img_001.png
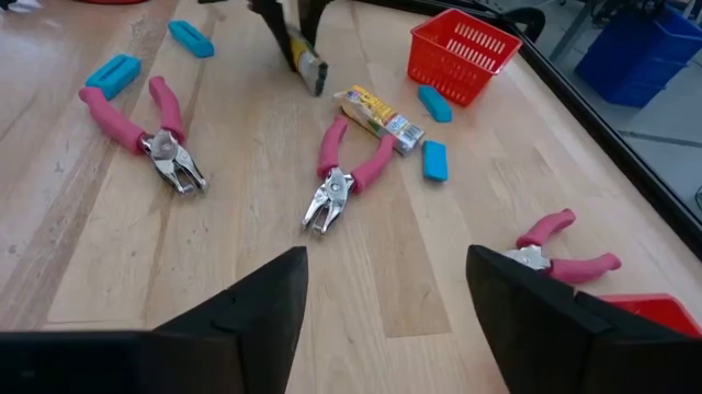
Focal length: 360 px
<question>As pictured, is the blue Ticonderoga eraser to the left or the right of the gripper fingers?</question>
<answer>left</answer>
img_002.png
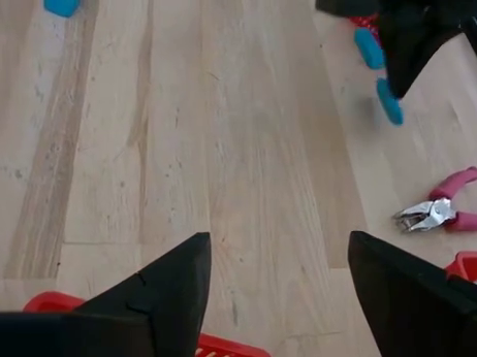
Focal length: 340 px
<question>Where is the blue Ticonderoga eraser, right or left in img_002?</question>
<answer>right</answer>
